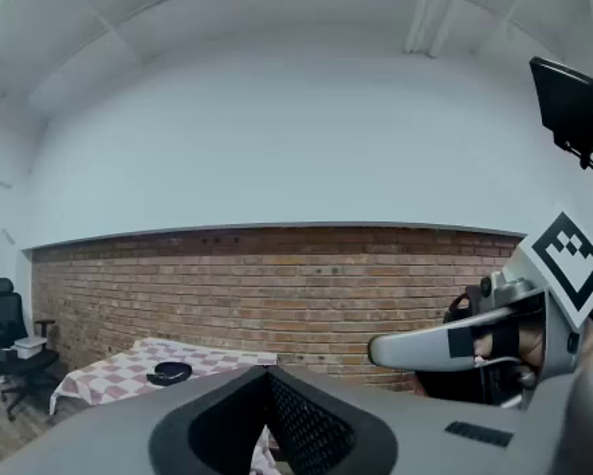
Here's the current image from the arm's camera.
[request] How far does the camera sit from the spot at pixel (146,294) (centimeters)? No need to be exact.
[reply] Maybe 104cm.
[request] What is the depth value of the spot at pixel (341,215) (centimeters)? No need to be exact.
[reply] 97cm from the camera.
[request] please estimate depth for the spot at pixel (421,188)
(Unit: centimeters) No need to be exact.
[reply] 99cm or so.
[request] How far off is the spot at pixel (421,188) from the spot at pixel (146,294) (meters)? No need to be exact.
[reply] I'd say 1.71m.
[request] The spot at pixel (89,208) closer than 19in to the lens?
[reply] No
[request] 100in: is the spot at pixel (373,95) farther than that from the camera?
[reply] No
